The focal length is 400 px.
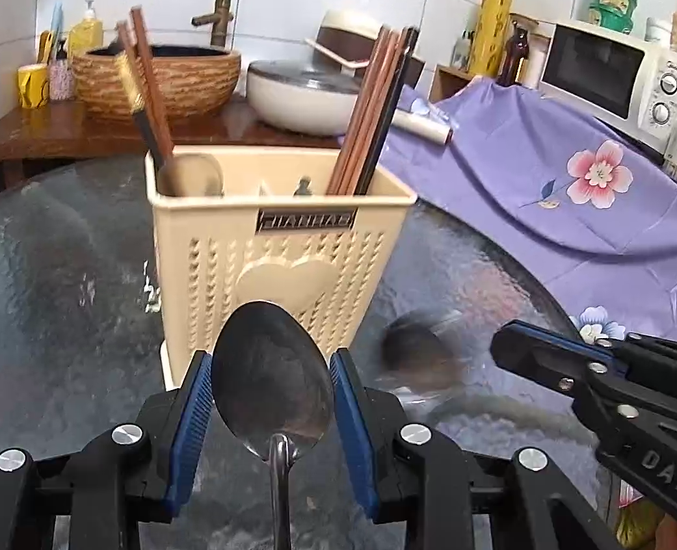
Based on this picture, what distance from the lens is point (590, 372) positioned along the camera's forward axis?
4.88 inches

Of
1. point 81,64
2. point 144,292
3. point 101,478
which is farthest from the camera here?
point 81,64

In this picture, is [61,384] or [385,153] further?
[385,153]

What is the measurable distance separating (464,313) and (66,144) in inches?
27.85

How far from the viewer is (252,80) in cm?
74.4

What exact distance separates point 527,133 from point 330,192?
0.847 metres

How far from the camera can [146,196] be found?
46.3cm

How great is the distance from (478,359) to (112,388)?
31.5cm

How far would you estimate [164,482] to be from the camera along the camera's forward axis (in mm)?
67

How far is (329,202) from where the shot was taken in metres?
0.190

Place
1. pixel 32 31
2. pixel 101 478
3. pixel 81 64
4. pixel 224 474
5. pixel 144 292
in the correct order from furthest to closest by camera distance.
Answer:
pixel 32 31 > pixel 81 64 > pixel 144 292 > pixel 224 474 > pixel 101 478

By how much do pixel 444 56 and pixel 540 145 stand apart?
1.913 feet

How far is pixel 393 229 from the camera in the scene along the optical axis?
0.732 feet

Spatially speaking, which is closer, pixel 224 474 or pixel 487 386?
pixel 224 474

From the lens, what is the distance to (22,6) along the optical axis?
0.581 m

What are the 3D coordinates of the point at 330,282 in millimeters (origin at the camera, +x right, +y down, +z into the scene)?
(-5, 4, 228)

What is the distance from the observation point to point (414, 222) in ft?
1.872

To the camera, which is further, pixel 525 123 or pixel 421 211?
pixel 525 123

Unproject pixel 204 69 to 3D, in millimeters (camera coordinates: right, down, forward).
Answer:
(-242, -390, 653)

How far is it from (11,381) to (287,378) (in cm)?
24.0

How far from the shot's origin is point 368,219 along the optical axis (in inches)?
8.25

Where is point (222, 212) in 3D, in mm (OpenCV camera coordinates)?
(-51, -28, 170)

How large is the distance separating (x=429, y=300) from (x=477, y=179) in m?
0.484
